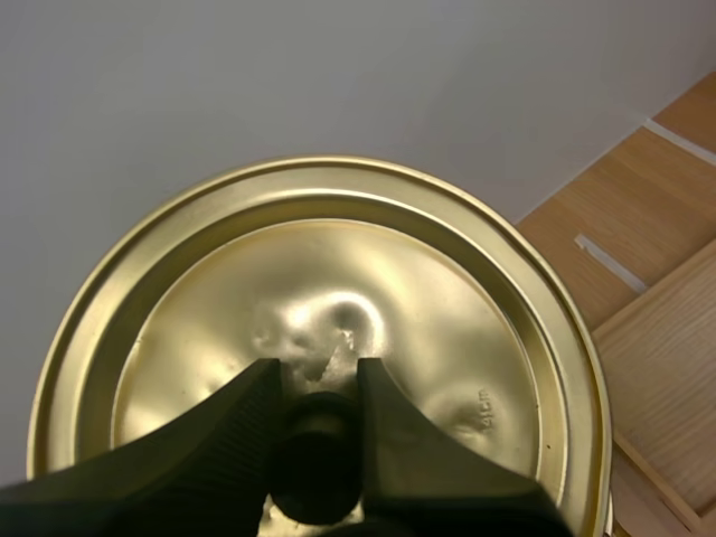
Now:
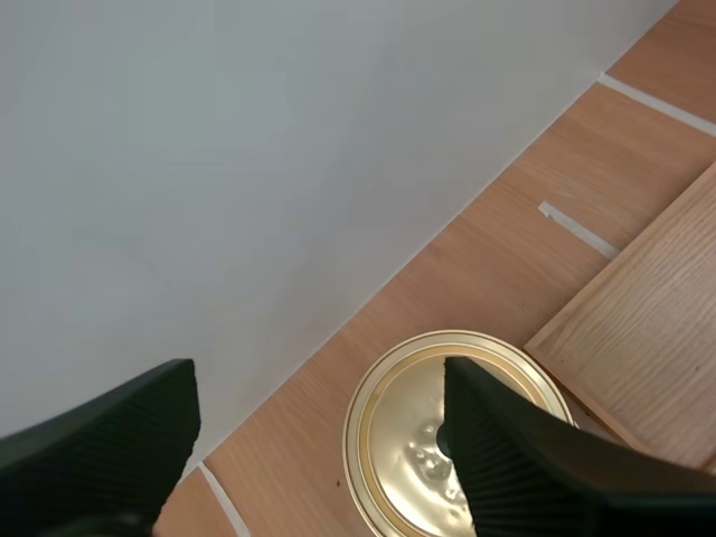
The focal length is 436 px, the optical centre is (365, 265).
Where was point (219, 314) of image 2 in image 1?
hidden
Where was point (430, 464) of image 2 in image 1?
hidden
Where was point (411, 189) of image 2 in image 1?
hidden
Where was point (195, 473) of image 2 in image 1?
hidden
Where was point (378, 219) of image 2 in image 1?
hidden
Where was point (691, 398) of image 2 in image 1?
[708, 434]
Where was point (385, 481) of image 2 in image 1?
hidden
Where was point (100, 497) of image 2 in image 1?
on the gripper
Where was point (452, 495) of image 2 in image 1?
hidden
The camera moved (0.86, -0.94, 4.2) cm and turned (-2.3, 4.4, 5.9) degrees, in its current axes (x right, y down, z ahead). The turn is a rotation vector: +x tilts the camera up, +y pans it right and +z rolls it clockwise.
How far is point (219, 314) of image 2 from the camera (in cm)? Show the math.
Same point in image 1: hidden, so can't triangulate
Depth by eye ≈ 31.9 cm
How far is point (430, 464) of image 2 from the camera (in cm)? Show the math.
Same point in image 1: hidden, so can't triangulate
Depth by eye ≈ 33.0 cm
